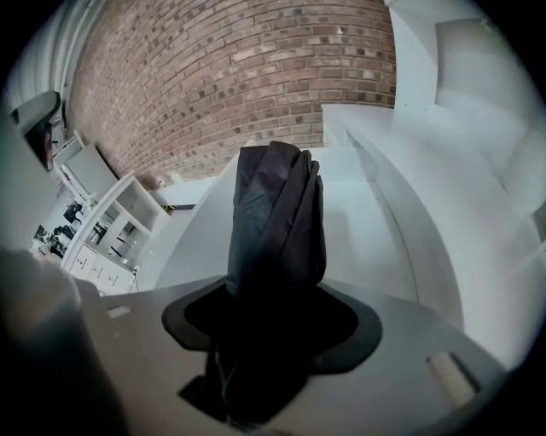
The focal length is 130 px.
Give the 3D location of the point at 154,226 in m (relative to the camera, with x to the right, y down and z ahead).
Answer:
(-1.380, 0.146, 1.210)

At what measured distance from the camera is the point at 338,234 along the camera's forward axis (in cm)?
19.3

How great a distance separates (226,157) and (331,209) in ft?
2.81

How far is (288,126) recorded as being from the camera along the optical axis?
63.8cm

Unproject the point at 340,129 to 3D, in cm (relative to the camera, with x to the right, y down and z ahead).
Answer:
(18.4, -22.8, 28.7)

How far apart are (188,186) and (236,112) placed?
859 mm

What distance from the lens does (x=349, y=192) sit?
0.804 feet

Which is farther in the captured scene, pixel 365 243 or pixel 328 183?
pixel 328 183

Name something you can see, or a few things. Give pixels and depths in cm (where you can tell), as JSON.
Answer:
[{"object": "open white drawer", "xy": [363, 234], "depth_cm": 18.2}, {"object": "umbrella", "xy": [278, 212]}]

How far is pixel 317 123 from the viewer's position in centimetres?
59.2

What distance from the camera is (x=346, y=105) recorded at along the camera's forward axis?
0.40 metres

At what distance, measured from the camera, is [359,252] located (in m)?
0.17

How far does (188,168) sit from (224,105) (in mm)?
630

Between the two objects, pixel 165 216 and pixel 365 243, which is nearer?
pixel 365 243

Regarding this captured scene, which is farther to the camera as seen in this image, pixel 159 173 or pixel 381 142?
pixel 159 173

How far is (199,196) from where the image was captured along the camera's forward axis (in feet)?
3.97

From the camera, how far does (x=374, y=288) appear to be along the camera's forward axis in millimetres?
130

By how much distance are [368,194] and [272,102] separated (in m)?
0.66
